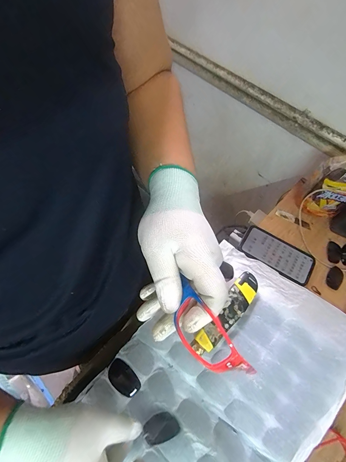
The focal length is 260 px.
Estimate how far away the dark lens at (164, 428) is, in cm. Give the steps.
Endpoints: (143, 436), (177, 419)
Real size ≈ 5.1 cm
Size in the image = √((177 − 143)² + (436 − 419)²) = 38 px
Distance = focal length × real size / size in the image = 260 × 5.1 / 38 = 34.9 cm
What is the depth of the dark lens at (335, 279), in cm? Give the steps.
Endpoints: (339, 268), (329, 288)
Real size ≈ 4.8 cm
Size in the image = √((339 − 329)² + (288 − 268)²) = 22 px
Distance = focal length × real size / size in the image = 260 × 4.8 / 22 = 56.7 cm
